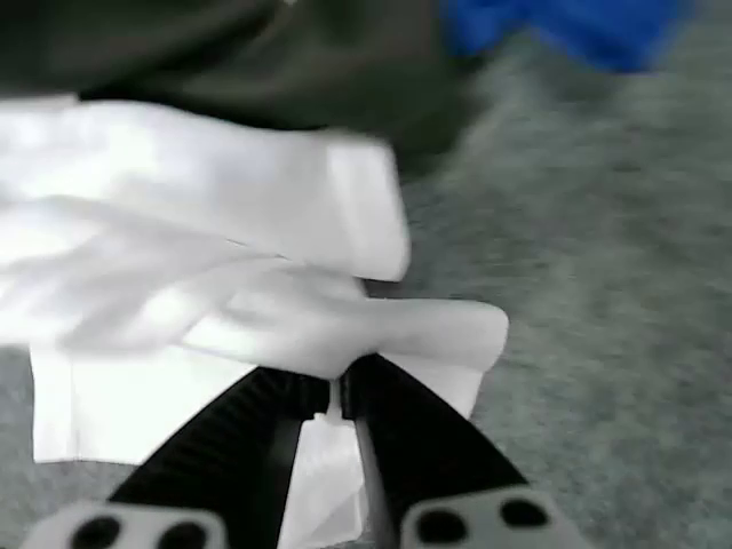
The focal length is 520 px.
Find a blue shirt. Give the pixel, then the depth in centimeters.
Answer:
(572, 28), 16.7 centimeters

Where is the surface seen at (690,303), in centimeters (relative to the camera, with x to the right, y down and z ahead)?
(13.4, 1.4, 20.7)

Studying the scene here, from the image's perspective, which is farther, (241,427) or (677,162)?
(677,162)

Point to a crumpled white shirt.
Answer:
(207, 229)

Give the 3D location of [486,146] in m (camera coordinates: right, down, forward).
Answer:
(0.047, -0.043, 0.183)

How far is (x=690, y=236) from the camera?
7.68 inches

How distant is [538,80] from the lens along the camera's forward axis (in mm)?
174

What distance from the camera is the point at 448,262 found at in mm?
202

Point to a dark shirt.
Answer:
(230, 58)

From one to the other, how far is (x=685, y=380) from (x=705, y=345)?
0.68 inches

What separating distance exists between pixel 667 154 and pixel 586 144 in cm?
2.9

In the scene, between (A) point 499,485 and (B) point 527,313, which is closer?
(A) point 499,485

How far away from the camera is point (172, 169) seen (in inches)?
6.85

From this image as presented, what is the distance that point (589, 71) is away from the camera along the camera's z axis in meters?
0.17

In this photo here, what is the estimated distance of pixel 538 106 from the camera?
0.581 feet

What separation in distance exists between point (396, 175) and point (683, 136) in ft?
0.33

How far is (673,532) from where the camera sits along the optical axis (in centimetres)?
25.8

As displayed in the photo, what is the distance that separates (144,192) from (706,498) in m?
0.29

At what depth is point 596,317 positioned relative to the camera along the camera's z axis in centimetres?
21.0
